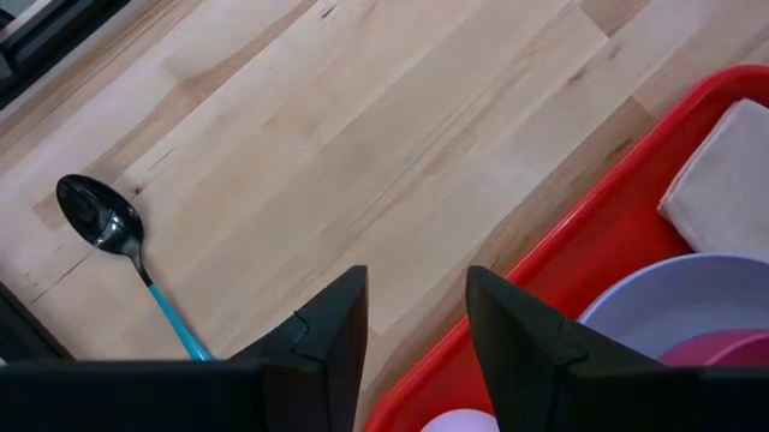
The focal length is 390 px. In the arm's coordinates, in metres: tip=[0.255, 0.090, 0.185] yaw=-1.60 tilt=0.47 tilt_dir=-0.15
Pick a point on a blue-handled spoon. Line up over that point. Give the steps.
Blue-handled spoon: at (120, 245)
Going straight down, the gripper lands at: (386, 274)
Gap right in the picture ≈ -0.194 m
Gap up in the picture ≈ 0.021 m
Picture right, in the arm's axes = (cos(yaw), sin(yaw)) = (cos(-1.60), sin(-1.60)) = (-0.029, -1.000)
Picture up, in the arm's axes = (-sin(yaw), cos(yaw)) = (1.000, -0.029)
Move = gap right × picture right + gap up × picture up = -0.194 × (-0.029, -1.000) + 0.021 × (1.000, -0.029) = (0.027, 0.193) m
Goal = tip + move = (0.255, 0.090) + (0.027, 0.193) = (0.282, 0.283) m
Distance to move = √(0.027² + 0.193²) = 0.195 m
Lined up before the move (within 0.02 m)? 0.195 ≥ 0.02, so no
